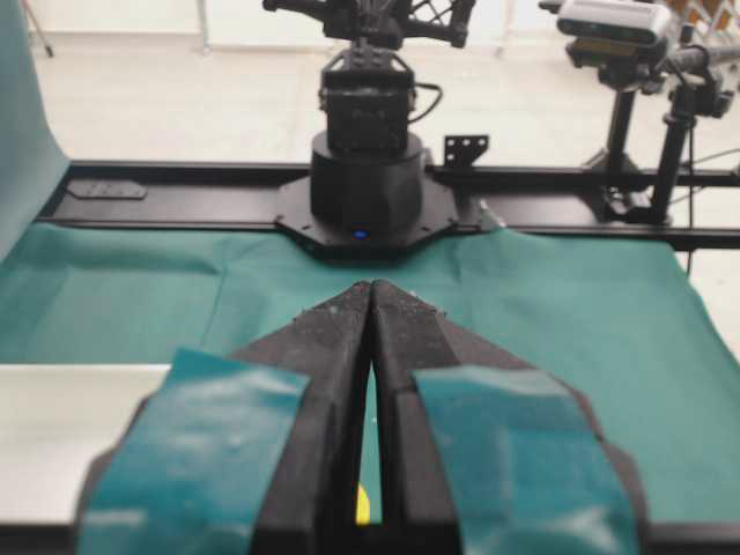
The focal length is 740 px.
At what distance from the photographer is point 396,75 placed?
711 mm

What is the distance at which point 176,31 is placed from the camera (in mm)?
4057

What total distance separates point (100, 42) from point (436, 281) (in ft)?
12.568

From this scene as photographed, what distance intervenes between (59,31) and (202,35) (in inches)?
32.56

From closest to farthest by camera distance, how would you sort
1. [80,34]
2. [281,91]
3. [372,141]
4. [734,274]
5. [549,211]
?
[372,141]
[549,211]
[734,274]
[281,91]
[80,34]

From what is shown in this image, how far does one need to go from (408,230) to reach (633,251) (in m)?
0.248

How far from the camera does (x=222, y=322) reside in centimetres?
66.3

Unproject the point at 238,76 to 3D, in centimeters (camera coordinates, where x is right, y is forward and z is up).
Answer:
(-56.8, 351.9, 93.7)

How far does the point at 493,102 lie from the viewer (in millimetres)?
3413

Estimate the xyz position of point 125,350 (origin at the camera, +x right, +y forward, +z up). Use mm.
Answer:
(-200, 632, -67)

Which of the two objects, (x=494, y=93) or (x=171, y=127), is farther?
(x=494, y=93)

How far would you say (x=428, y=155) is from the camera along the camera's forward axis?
93.3cm

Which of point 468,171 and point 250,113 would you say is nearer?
point 468,171

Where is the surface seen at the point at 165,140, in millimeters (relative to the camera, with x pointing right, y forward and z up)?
(-726, 2786, 501)

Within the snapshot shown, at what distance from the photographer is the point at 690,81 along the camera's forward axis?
0.785 m

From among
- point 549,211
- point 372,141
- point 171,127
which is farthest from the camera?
point 171,127

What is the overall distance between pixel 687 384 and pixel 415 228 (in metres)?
0.306

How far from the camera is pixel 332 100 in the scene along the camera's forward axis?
715mm

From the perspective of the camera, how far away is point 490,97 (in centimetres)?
346.6

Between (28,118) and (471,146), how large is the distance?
52.6 cm

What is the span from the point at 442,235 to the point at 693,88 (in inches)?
12.26

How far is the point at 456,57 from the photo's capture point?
406.9cm
